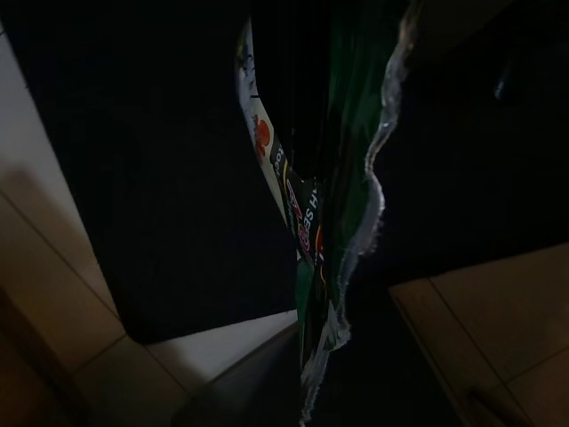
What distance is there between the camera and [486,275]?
709 millimetres

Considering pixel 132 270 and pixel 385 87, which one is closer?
pixel 385 87

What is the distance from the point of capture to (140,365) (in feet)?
2.681

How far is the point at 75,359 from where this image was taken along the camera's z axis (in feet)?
2.725

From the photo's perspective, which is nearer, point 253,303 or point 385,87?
point 385,87

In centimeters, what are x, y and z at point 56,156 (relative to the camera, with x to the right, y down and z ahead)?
(-45.8, -12.7, 70.4)

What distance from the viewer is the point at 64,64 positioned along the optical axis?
0.662 m

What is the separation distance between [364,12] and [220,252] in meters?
0.691

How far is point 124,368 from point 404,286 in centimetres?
66.7

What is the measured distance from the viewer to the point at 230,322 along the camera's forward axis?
770 mm

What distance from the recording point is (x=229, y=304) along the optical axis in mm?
759

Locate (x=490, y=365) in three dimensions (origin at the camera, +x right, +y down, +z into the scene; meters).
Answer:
(0.449, 0.318, 0.759)

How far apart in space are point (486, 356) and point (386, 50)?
87.5 centimetres

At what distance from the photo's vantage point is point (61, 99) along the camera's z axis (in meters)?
0.678

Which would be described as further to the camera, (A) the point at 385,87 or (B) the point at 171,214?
(B) the point at 171,214

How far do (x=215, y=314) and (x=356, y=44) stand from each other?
0.760m

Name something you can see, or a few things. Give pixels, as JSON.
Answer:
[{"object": "green printed packet", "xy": [334, 205]}]

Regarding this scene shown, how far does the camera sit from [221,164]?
68.6 cm
